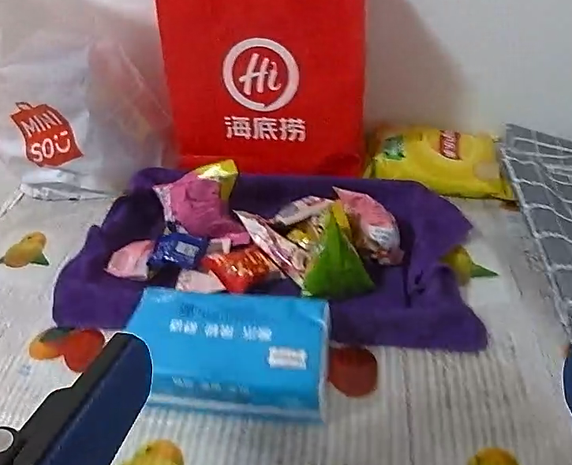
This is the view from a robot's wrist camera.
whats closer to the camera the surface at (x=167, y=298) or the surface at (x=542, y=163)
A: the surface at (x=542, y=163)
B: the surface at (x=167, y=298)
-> B
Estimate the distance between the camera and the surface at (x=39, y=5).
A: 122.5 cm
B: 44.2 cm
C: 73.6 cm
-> B
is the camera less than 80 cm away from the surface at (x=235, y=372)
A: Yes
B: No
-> A
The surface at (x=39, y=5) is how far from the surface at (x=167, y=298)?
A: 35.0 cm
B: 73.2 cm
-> A
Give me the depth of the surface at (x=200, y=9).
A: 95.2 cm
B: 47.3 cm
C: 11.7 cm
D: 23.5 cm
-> B
